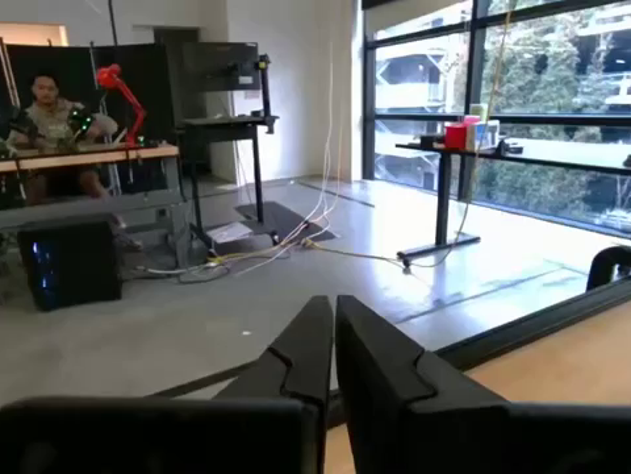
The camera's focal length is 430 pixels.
From where the picture was taken, point column 207, row 327 is about 7.4 ft away.
Depth comparison of point column 484, row 200 and point column 258, row 248: the farther is point column 484, row 200.
As far as I can tell, point column 450, row 383 is 0.2 ft from the camera.
Of point column 142, row 55 and point column 422, row 240, the one nearer the lens is point column 142, row 55.
The distance between the lens and point column 72, row 194 is 9.0 ft.
The 3D distance between point column 72, row 194 and point column 450, row 383 comes to 10.3 ft.
